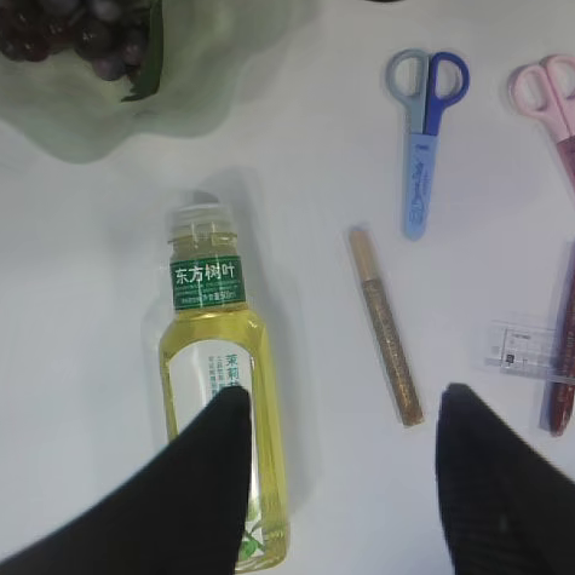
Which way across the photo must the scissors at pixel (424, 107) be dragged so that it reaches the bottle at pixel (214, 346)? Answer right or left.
left
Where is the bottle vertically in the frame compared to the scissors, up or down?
down
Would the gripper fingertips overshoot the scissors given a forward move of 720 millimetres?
yes
